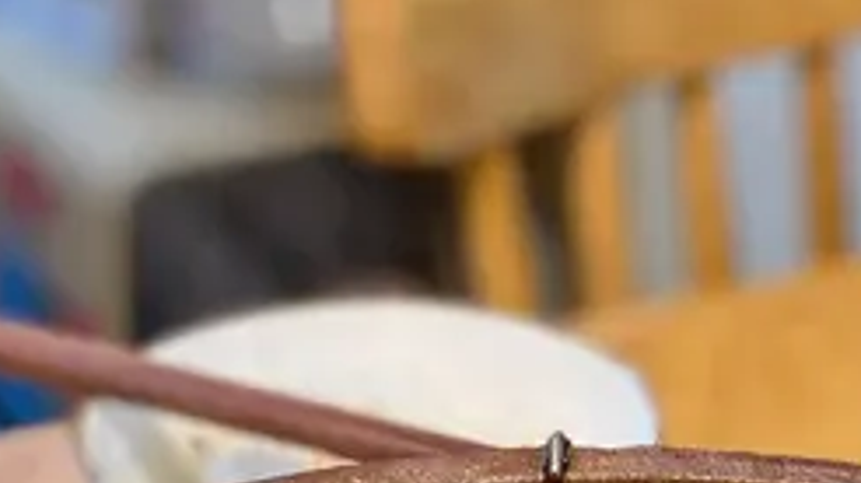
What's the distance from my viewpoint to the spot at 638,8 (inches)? 36.9 in
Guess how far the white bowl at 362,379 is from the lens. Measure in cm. 75.0 cm
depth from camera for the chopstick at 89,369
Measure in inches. 26.5 in
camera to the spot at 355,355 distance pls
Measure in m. 0.753 m
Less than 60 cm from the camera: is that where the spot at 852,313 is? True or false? false
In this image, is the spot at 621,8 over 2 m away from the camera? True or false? false
